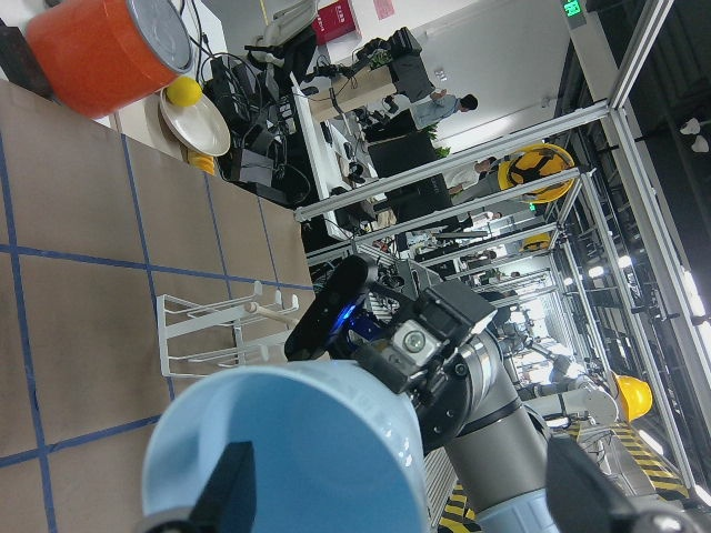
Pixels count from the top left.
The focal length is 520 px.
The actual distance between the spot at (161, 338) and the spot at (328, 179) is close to 1.183 metres.
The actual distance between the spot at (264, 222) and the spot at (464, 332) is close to 1.019 metres.
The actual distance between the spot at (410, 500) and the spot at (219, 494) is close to 0.106 metres.
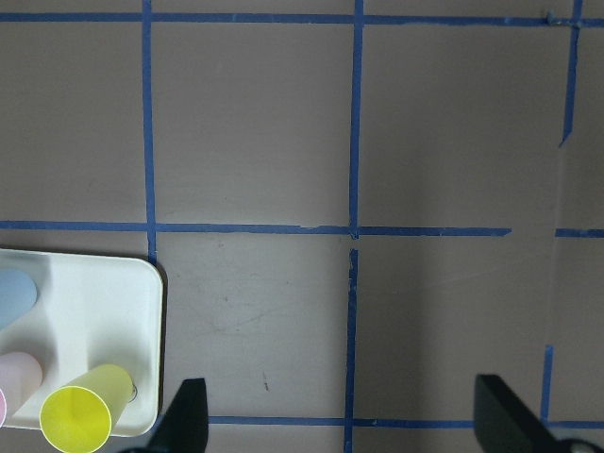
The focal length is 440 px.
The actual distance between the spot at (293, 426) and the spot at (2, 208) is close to 0.437 metres.
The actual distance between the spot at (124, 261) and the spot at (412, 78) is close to 0.393 metres.
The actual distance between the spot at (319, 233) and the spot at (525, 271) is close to 0.249 metres.
